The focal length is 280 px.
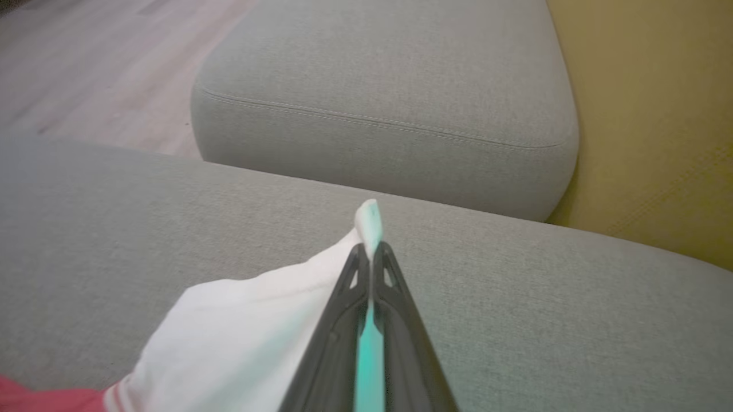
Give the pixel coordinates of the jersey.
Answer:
[252, 320]

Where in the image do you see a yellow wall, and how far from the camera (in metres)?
(658,114), 0.280 metres

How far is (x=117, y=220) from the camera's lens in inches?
8.99

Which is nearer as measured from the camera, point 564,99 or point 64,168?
point 64,168

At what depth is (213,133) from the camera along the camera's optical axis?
1.334 ft

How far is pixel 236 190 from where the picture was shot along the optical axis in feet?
0.836

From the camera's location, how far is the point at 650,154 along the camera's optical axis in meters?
0.290

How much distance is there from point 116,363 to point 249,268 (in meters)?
0.093

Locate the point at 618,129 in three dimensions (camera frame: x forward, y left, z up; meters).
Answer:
(0.331, -0.305, 0.120)

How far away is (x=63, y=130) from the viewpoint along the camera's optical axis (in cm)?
87.4

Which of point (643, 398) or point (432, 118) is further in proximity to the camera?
point (432, 118)

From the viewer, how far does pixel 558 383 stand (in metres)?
0.163

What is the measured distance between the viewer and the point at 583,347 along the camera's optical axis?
17.6 cm

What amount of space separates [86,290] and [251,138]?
0.877 ft

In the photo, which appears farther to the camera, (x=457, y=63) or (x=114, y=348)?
(x=457, y=63)

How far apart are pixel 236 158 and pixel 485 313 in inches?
15.36

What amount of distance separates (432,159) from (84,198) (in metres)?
0.362

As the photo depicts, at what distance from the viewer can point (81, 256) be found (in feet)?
0.675

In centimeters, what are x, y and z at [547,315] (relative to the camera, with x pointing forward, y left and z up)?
(18.8, -12.2, -5.8)
